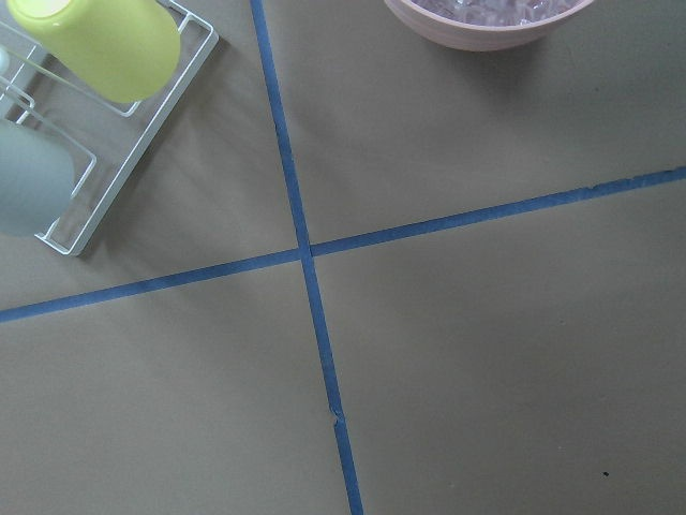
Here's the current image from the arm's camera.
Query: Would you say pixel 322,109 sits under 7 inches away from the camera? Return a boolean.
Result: false
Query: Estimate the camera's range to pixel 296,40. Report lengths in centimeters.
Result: 41.9 centimeters
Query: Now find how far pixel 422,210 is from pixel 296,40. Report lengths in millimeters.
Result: 179 millimeters
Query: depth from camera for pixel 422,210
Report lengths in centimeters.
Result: 40.4 centimeters
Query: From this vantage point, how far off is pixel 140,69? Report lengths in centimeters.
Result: 33.2 centimeters
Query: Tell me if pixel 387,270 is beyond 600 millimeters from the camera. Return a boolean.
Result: false
